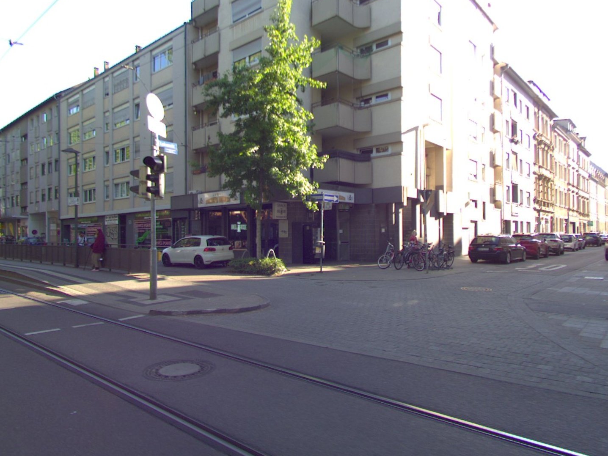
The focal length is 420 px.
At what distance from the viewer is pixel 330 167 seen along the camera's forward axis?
68.8 ft

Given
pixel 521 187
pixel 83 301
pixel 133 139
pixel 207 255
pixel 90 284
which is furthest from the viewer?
pixel 521 187

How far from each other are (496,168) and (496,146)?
174 cm

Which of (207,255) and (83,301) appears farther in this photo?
(207,255)

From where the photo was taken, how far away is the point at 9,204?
54.7 m

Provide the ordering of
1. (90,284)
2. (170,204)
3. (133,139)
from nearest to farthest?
1. (90,284)
2. (170,204)
3. (133,139)

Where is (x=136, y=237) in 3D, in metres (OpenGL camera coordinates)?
(-12.89, -0.73, -32.31)

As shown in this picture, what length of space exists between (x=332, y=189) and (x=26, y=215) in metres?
44.0

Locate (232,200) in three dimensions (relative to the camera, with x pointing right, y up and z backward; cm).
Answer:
(-358, 135, -2127)

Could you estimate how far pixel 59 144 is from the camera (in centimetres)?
4147

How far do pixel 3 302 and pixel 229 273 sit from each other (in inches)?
324

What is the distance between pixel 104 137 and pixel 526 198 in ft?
127

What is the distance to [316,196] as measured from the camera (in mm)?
16635

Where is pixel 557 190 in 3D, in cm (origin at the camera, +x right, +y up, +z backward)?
(3066, 447, -5151)

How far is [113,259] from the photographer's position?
14.6 metres

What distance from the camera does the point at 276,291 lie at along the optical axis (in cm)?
1112

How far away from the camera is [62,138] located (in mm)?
41079

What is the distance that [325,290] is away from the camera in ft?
36.4

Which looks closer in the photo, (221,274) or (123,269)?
(123,269)

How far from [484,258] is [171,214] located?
19644 millimetres

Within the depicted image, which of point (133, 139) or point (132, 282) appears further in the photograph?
point (133, 139)

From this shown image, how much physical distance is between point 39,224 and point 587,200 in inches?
3163

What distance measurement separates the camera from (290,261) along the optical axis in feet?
69.2
